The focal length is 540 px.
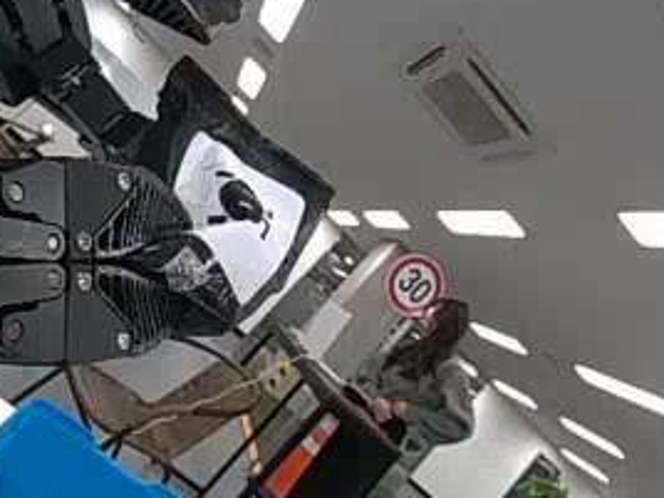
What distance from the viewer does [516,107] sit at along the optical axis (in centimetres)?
302.6

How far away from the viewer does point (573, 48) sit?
2413 millimetres

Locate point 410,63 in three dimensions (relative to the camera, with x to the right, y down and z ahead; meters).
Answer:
(0.509, -1.206, 3.483)

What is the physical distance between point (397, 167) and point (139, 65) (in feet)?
11.956

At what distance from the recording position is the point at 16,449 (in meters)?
0.520

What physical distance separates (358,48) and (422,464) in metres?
6.056

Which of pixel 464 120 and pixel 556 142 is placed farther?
pixel 464 120

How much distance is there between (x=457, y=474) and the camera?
24.875 feet

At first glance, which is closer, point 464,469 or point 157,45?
point 157,45

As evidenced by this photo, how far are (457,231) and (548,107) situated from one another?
2.200 meters

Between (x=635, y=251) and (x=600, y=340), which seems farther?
(x=600, y=340)

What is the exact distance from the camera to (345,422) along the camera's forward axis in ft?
5.904

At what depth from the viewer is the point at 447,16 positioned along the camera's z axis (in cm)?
288.9

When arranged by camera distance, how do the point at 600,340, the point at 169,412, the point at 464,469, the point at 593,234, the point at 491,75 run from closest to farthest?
1. the point at 169,412
2. the point at 491,75
3. the point at 593,234
4. the point at 600,340
5. the point at 464,469

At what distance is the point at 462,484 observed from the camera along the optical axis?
296.54 inches

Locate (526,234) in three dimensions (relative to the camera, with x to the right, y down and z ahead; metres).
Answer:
(1.482, -0.113, 4.031)

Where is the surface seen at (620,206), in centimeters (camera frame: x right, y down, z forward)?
(165.4, -24.2, 300.0)

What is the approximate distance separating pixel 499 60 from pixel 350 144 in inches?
97.63

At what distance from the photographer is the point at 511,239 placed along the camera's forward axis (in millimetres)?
4267

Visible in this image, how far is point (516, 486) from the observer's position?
7.496 m

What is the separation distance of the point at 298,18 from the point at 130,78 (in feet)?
10.525

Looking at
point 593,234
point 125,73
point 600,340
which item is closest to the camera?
point 593,234

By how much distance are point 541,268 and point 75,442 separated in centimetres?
420.3
